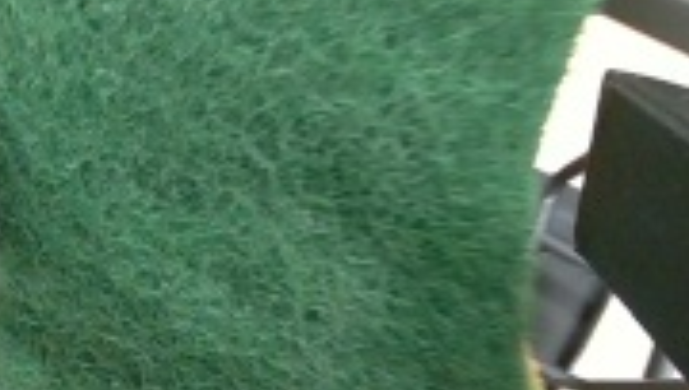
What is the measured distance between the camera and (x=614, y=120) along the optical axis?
9.5cm

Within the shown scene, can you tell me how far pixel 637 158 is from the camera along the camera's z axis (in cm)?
9.2

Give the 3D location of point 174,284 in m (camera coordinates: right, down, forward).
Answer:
(-0.019, 0.010, 0.094)

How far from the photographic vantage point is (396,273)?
0.091 metres

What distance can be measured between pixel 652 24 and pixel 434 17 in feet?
0.087

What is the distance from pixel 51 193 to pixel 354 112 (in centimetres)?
3.1

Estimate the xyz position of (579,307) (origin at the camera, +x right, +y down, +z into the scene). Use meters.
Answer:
(0.043, 0.020, 0.167)

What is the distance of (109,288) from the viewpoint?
94mm

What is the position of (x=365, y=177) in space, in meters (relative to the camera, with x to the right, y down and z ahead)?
(0.002, -0.002, 0.087)

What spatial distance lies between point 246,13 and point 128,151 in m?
0.021

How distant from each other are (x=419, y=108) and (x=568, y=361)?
9.8 centimetres

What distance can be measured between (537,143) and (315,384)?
3.6 cm

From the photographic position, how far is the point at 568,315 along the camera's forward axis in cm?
16.6

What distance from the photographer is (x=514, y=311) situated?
9.3cm

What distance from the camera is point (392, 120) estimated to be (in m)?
0.084

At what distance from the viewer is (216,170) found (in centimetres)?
8.8

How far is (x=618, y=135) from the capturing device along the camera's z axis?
0.311ft
